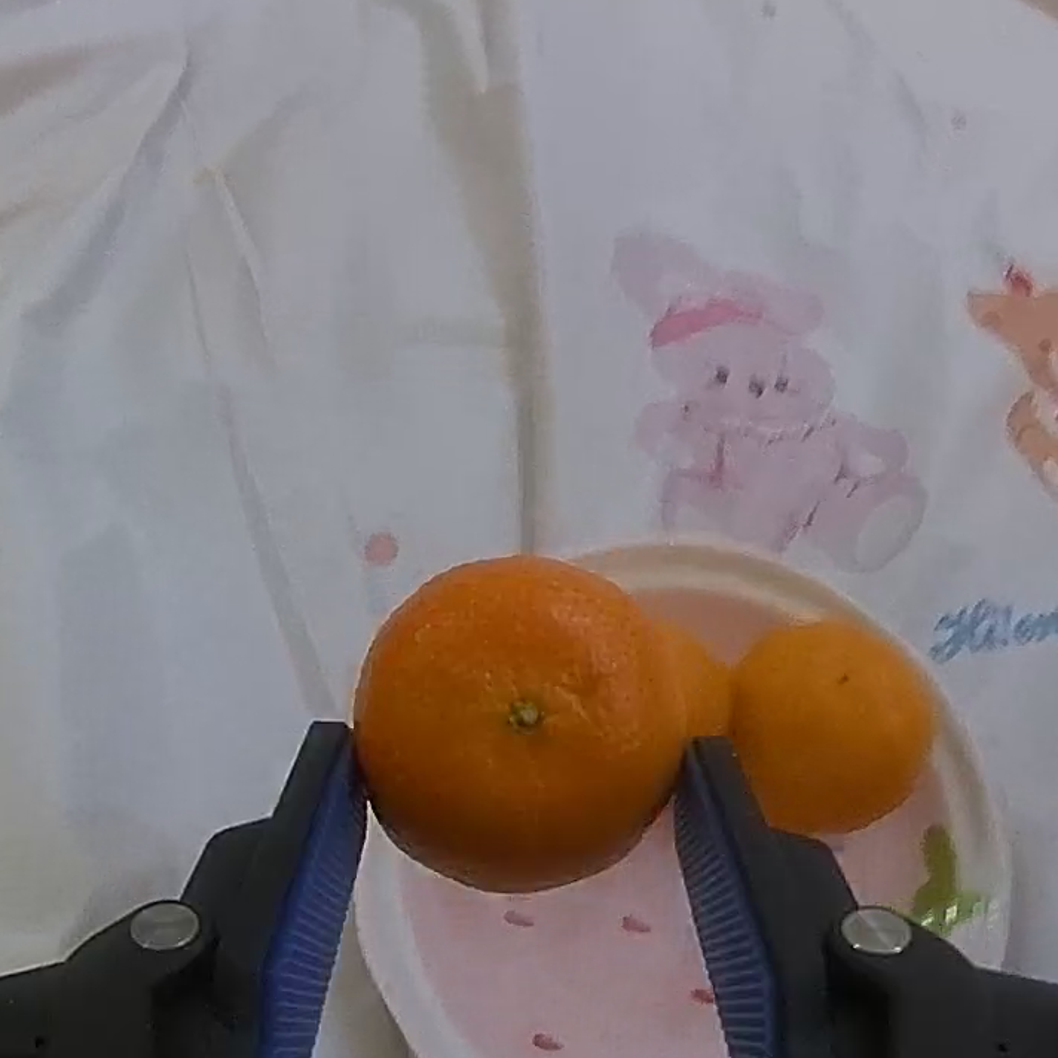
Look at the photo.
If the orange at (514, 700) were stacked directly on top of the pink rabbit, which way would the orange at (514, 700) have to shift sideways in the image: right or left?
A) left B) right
B
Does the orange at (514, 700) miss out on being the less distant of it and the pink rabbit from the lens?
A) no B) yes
A
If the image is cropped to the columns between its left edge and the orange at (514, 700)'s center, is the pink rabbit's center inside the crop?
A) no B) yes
A
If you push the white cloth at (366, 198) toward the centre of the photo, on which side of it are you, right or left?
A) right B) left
B
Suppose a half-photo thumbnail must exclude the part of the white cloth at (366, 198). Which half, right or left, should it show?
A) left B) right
B
